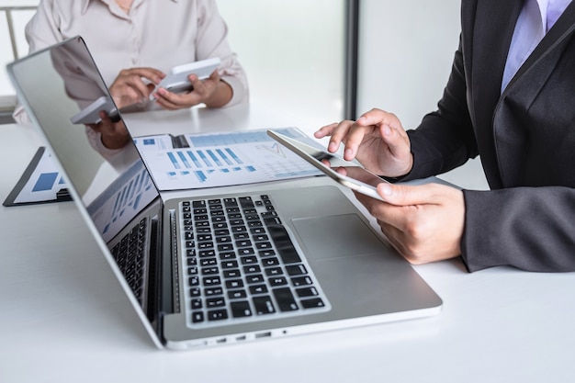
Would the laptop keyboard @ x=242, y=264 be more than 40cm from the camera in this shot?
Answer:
Yes
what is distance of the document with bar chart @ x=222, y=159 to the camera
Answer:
93.1cm
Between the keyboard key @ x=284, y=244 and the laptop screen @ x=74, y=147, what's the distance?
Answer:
18.0cm
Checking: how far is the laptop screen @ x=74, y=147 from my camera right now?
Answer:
57.8cm
